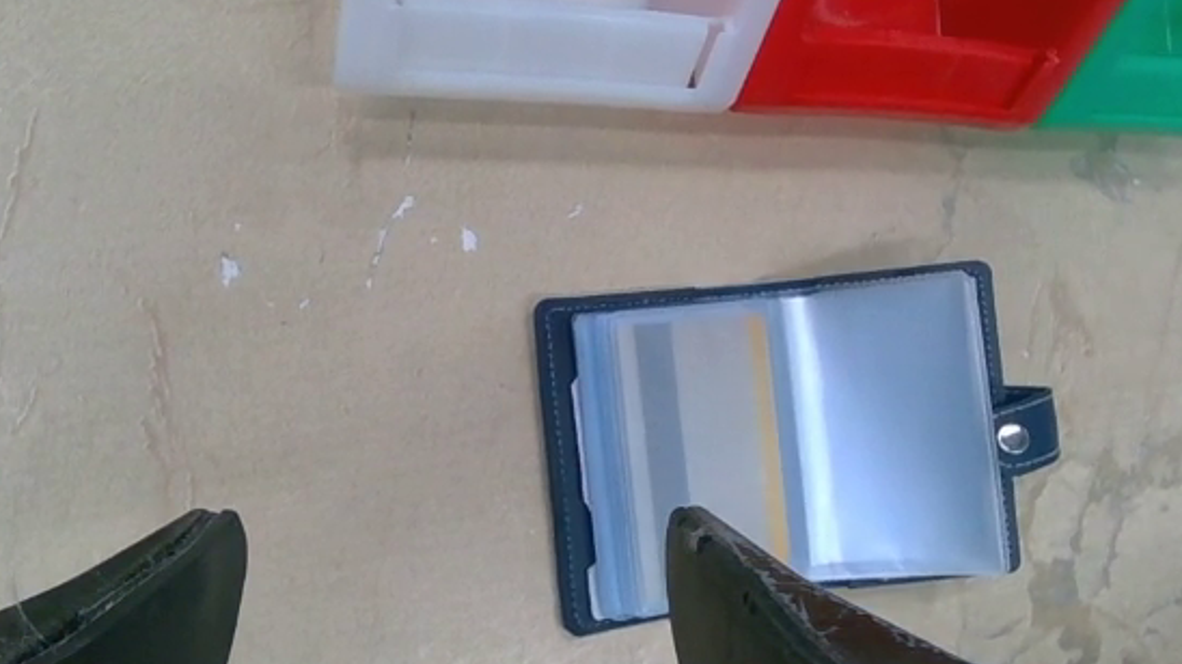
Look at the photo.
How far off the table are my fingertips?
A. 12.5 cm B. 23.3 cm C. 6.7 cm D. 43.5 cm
A

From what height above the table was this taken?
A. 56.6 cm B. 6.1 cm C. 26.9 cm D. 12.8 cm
C

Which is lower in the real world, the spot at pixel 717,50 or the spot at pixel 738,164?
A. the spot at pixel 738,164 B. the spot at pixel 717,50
A

